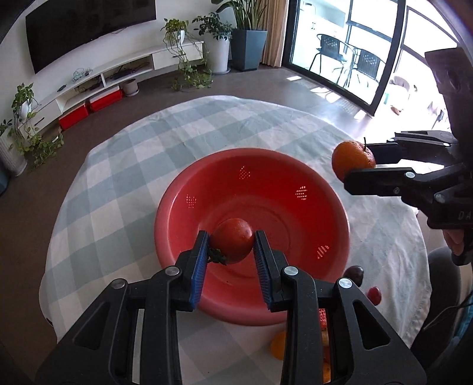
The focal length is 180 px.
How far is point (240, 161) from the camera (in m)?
0.237
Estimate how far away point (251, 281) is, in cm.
19.1
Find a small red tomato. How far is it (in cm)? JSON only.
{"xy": [233, 241], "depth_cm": 10.6}
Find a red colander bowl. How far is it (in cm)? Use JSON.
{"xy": [183, 189], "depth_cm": 20.4}
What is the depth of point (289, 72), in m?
2.007
